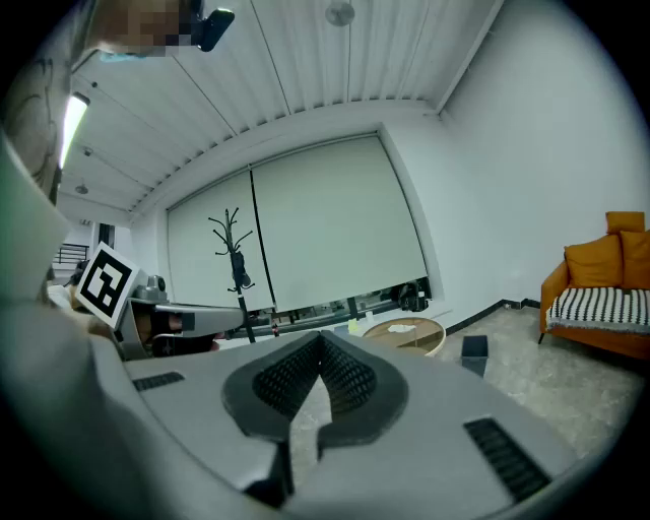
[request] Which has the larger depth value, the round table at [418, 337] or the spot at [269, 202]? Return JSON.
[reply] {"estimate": "spot at [269, 202]"}
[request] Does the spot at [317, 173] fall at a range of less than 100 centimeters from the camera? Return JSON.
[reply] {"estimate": false}
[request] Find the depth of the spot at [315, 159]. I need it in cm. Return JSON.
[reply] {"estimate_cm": 170}
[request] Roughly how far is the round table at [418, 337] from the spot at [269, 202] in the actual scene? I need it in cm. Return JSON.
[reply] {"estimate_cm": 198}
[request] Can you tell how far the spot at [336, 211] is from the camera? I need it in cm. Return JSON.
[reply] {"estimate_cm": 164}
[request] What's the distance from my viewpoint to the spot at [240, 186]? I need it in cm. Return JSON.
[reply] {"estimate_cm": 177}
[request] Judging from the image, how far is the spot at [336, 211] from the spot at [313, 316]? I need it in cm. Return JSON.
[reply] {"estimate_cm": 138}
